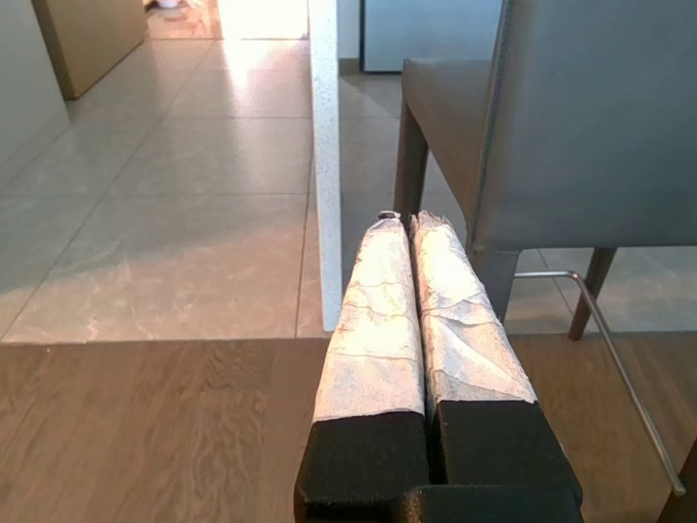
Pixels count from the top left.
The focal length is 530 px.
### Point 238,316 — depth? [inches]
46.9 in

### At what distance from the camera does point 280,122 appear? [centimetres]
208.2 cm

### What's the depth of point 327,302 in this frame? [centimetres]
110.4 cm

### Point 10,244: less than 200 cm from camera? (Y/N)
Y

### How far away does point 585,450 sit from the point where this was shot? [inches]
36.6 in

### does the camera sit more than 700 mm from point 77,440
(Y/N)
Y

